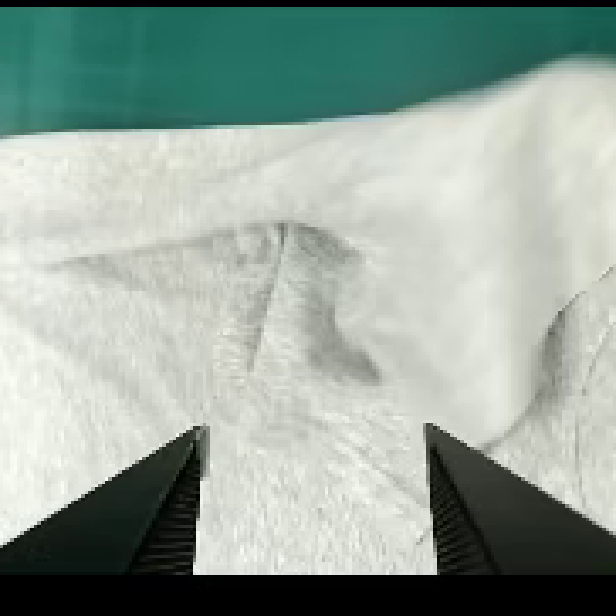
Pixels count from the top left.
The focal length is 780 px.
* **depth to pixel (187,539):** 0.151 meters
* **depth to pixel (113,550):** 0.112 meters
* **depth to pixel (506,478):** 0.135 meters
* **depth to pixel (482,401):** 0.334 meters
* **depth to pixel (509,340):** 0.328 meters
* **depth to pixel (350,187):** 0.346 meters
